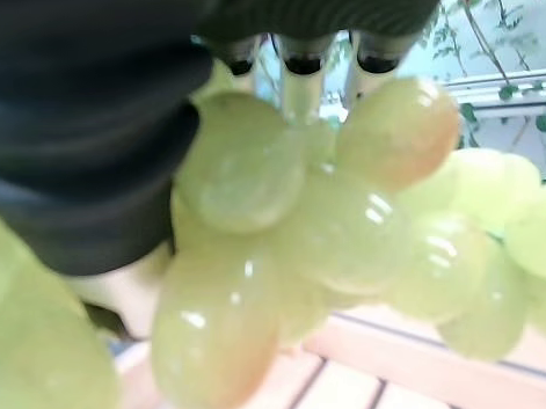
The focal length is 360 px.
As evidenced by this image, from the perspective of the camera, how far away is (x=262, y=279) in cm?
7.4

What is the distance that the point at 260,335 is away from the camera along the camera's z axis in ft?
0.234

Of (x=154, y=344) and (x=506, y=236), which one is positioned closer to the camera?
(x=154, y=344)

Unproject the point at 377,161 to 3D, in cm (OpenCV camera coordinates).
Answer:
(2.5, -1.0, 9.1)

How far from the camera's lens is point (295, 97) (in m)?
0.134

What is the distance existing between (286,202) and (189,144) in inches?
0.88

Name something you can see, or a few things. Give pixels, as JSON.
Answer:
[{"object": "grapes", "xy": [275, 231]}]

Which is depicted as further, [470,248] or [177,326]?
[470,248]

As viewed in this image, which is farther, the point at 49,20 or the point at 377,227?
the point at 377,227

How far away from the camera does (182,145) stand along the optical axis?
0.202ft

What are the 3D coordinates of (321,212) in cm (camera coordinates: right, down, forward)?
(1.0, 0.2, 7.8)

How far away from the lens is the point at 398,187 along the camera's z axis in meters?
0.094

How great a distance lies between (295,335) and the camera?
84mm

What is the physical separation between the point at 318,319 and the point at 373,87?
7.5 centimetres

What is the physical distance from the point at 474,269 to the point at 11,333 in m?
0.103

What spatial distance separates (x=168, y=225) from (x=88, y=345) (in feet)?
0.099

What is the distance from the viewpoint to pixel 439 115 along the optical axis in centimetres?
9.1

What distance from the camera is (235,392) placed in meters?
0.069
